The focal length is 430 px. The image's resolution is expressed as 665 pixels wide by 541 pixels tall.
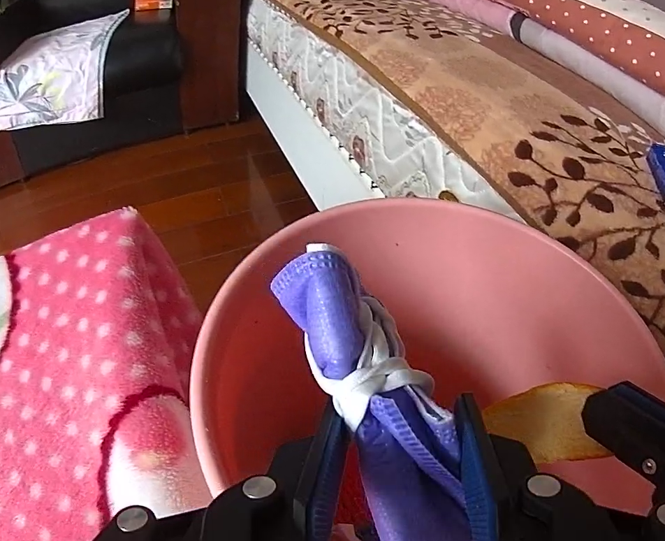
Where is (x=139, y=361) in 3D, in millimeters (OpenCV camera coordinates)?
(-93, 41, 186)

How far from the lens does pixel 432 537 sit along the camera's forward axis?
0.321ft

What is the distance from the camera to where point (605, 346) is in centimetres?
20.8

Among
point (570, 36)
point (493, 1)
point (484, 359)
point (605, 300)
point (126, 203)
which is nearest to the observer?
point (605, 300)

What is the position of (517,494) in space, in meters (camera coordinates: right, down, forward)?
(0.036, 0.045, 0.071)

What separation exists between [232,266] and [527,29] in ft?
2.425

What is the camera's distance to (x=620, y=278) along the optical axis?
27.4 centimetres

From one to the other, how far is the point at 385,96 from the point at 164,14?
3.431 feet

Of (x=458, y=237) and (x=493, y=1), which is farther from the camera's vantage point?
(x=493, y=1)

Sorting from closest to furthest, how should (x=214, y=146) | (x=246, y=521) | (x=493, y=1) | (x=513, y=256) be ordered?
(x=246, y=521)
(x=513, y=256)
(x=493, y=1)
(x=214, y=146)

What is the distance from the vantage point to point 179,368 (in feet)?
0.679

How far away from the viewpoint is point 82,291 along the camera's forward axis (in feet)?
0.697

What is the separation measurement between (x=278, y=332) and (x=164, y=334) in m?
0.065

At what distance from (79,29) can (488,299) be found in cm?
140.1

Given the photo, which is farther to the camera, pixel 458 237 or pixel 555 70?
pixel 555 70

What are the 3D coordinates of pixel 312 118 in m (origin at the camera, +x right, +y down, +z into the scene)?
(-0.045, -0.294, 0.803)

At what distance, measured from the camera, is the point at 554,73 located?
490 mm

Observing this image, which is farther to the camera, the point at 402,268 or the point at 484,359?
the point at 484,359

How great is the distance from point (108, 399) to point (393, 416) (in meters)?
0.141

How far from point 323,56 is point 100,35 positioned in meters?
0.768

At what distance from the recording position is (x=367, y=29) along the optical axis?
0.590m

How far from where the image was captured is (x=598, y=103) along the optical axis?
430 mm

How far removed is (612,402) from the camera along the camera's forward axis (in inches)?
4.74
